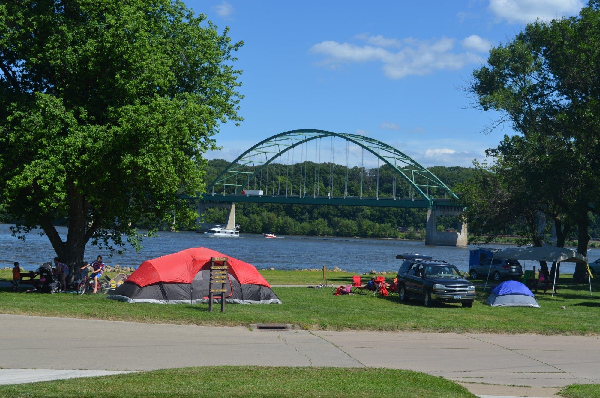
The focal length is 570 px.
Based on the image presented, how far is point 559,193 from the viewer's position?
26.7 meters

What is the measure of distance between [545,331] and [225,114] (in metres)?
13.2

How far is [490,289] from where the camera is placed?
25.0 m

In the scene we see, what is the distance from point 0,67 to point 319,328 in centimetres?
1302

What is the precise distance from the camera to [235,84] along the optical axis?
2217cm

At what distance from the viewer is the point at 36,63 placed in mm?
17250

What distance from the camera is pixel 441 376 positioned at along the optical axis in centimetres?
895

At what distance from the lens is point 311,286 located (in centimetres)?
2412

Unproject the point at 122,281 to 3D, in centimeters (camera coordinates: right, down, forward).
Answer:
(-593, 276, 1908)

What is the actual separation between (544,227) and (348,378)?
37321mm

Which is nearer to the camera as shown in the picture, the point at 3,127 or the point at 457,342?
the point at 457,342

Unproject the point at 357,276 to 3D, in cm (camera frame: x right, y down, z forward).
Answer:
(237, 316, 2342)

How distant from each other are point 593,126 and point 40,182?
19847mm

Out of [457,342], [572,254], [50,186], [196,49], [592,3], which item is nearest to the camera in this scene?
[457,342]

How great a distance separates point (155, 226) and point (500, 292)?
39.6 ft

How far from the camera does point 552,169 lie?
24.5 meters

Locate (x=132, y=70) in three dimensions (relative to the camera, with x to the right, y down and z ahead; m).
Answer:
(-5.01, -3.84, 17.09)

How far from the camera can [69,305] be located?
1464 cm

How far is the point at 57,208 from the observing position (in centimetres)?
1777

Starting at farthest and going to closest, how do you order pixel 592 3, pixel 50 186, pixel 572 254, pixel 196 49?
pixel 592 3
pixel 572 254
pixel 196 49
pixel 50 186

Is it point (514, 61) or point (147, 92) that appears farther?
point (514, 61)

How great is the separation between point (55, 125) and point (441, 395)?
43.1 ft

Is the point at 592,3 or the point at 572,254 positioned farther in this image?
the point at 592,3
